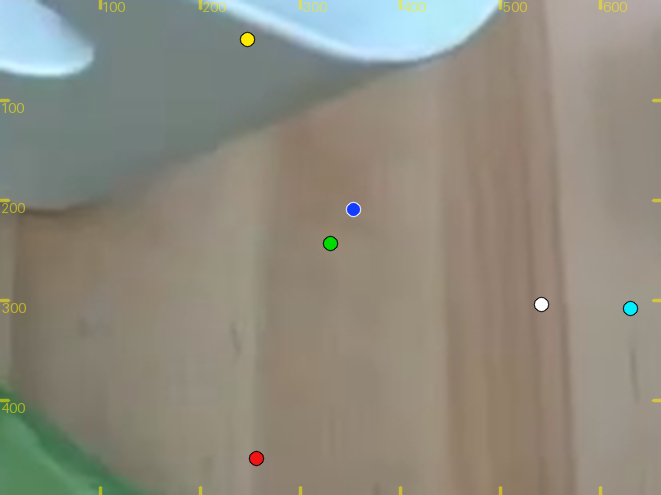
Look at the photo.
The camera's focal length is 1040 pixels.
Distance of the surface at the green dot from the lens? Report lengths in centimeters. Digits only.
20.2
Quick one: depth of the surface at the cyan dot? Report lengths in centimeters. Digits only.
24.8
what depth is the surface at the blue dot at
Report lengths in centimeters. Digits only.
20.8
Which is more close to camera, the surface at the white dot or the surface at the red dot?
surface at the red dot
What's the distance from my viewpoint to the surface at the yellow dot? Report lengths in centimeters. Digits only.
10.3
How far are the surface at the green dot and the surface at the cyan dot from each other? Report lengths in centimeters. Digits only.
8.1
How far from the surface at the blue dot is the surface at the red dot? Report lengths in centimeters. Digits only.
5.4
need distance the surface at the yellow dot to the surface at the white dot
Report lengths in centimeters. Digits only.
14.2
